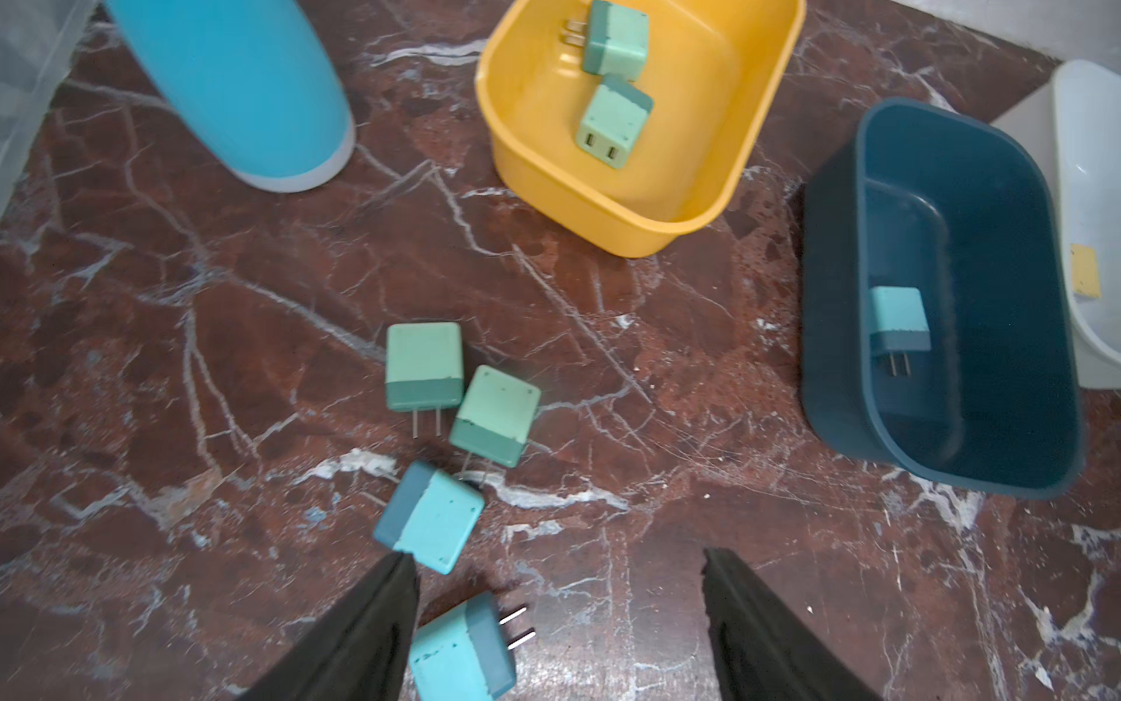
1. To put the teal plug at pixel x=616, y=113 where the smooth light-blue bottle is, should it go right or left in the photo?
Left
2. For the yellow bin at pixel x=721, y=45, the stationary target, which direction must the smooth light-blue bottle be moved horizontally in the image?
Right
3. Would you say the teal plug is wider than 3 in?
No
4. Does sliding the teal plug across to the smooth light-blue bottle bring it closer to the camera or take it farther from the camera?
Closer
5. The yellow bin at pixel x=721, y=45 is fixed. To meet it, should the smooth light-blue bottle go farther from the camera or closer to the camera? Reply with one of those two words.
Farther
